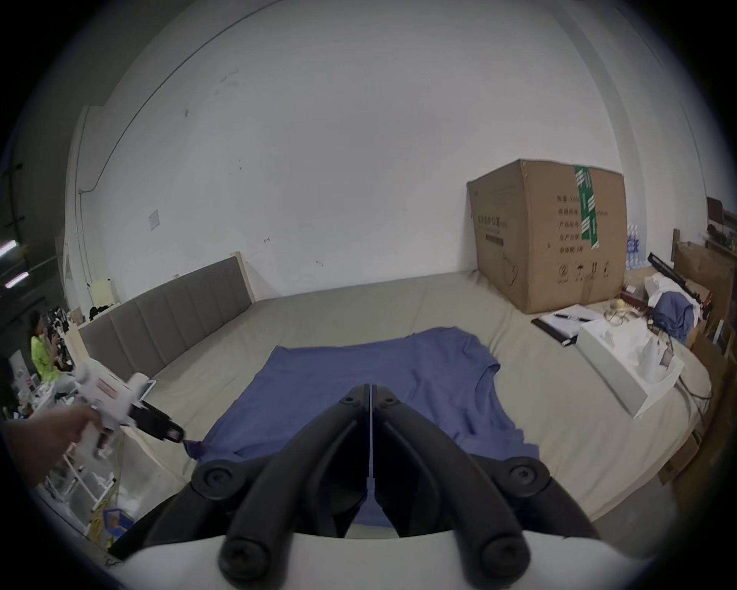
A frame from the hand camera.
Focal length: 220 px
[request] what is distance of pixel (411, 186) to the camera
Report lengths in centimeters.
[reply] around 106.5 cm
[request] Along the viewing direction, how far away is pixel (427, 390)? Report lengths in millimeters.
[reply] around 412 mm
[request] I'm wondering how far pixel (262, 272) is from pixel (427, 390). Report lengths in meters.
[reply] around 1.338 m
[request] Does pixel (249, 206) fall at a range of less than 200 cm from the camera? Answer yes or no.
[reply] yes
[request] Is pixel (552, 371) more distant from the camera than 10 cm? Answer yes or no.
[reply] yes
